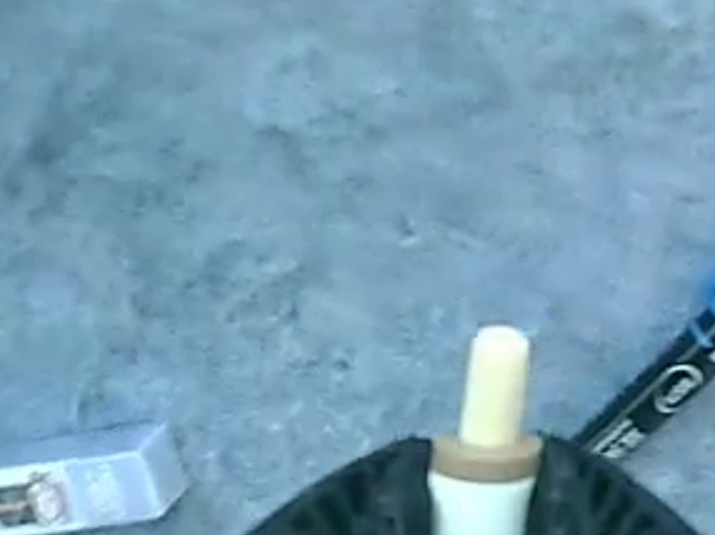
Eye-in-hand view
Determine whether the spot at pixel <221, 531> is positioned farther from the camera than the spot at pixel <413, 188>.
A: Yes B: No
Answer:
A
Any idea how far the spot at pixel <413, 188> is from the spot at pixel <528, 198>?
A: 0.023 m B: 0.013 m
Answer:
A
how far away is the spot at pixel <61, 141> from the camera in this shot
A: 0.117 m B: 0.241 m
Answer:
B
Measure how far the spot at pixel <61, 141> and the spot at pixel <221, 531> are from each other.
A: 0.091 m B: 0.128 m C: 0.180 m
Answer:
A
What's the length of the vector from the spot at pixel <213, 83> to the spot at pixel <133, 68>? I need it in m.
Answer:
0.016 m
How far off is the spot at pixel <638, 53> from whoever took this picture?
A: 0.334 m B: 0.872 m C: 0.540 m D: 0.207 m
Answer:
D
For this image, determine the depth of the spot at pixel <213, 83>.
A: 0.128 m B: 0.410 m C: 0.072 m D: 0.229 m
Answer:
D
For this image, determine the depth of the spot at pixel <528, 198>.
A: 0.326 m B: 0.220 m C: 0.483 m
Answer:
B
